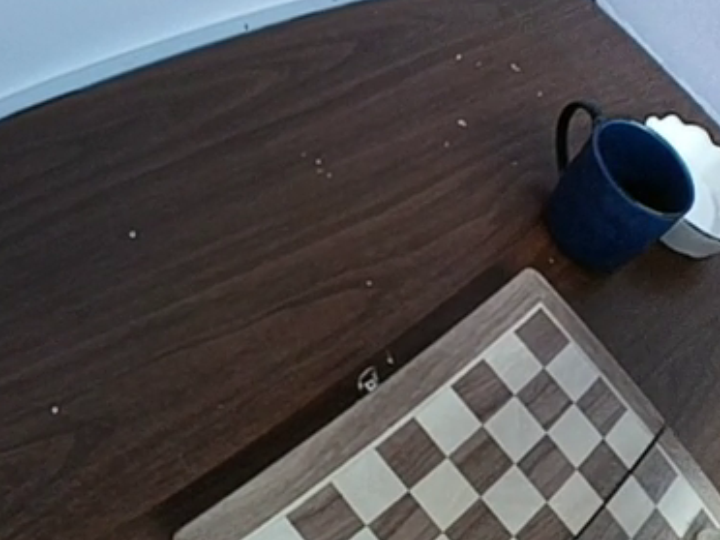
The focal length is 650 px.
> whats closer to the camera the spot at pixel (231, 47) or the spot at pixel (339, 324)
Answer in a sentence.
Checking the spot at pixel (231, 47) against the spot at pixel (339, 324), the one with less depth is the spot at pixel (339, 324).
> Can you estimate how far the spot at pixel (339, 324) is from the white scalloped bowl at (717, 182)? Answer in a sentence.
Going straight from the white scalloped bowl at (717, 182) to the spot at pixel (339, 324) covers 39.3 cm.
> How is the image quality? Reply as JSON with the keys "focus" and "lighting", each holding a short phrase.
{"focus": "slightly soft", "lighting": "somewhat dim"}
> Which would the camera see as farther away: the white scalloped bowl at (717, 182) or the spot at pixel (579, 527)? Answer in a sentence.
In terms of distance to the camera, between the white scalloped bowl at (717, 182) and the spot at pixel (579, 527) the larger belongs to the white scalloped bowl at (717, 182).
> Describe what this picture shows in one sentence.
A dark wooden surface scattered with small pale crumbs holds part of a wooden chessboard, a dark blue mug and a white bowl with a scalloped dark rim.
